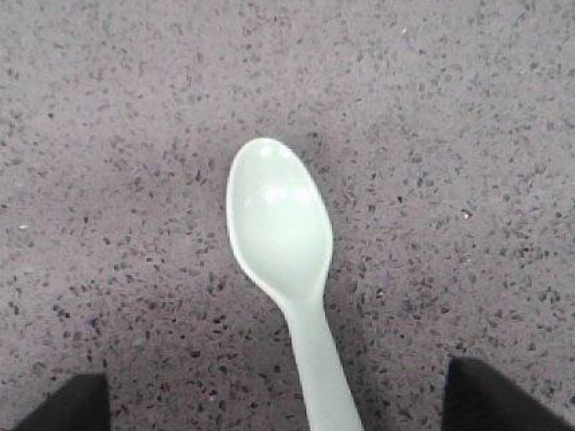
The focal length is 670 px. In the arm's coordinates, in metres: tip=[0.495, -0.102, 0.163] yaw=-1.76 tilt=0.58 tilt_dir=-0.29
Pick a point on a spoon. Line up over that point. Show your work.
Spoon: pixel (309, 352)
Where the gripper would land: (243, 396)
Error right in the image ~ 0.021 m
Error up in the image ~ 0.015 m
Image right, in the arm's axes = (cos(yaw), sin(yaw)) = (cos(-1.76), sin(-1.76)) = (-0.188, -0.982)
Image up, in the arm's axes = (-sin(yaw), cos(yaw)) = (0.982, -0.188)
Move = error right * image right + error up * image up = 0.021 * (-0.188, -0.982) + 0.015 * (0.982, -0.188) = (0.011, -0.023) m
New position = tip + move = (0.495, -0.102) + (0.011, -0.023) = (0.506, -0.125) m
Length of the move = sqrt(0.011**2 + (-0.023)**2) = 0.025 m
Lined up before the move (within 0.02 m)? 0.025 >= 0.02, so no
